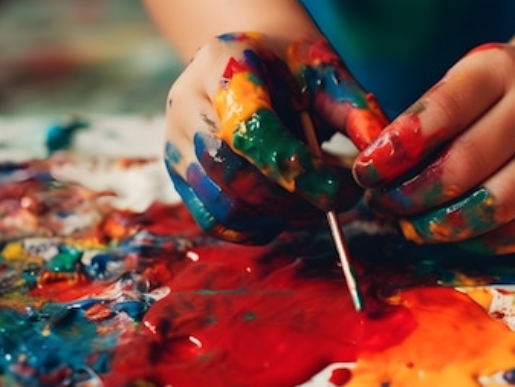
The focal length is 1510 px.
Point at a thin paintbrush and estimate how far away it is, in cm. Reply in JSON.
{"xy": [335, 222], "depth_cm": 55.1}
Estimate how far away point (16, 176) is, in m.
0.65
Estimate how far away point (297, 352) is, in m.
0.52
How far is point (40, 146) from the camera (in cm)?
68.8
